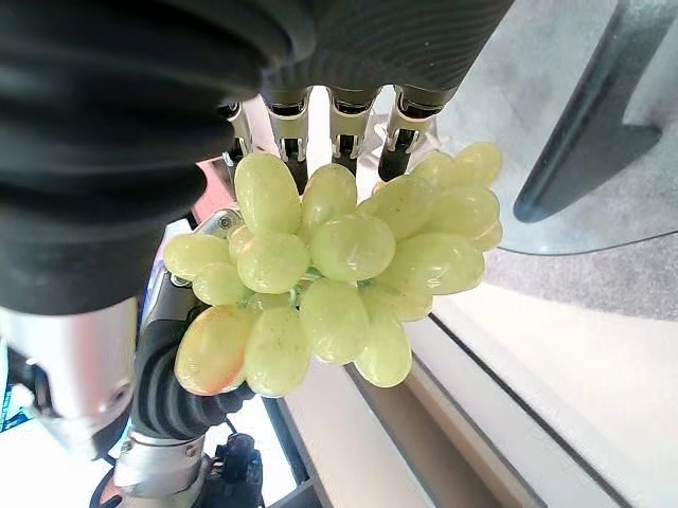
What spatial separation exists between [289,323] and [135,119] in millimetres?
74

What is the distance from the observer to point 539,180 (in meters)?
0.540

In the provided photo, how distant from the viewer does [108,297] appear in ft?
0.242

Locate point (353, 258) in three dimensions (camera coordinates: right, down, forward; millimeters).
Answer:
(8, -3, 93)

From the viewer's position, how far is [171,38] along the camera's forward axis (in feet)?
0.158

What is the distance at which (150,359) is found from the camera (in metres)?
0.154

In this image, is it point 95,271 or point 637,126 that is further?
point 637,126

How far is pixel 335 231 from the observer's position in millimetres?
97

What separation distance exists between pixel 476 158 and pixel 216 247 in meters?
0.103

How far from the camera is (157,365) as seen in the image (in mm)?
153

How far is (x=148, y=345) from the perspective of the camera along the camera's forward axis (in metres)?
0.159

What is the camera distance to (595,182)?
1.564ft

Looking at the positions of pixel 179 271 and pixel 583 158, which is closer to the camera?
pixel 179 271

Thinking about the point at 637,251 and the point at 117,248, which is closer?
the point at 117,248

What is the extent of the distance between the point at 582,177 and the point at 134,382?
23.72 inches

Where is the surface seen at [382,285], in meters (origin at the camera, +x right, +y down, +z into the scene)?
(0.021, 0.006, 0.117)

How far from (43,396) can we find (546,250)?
686 mm
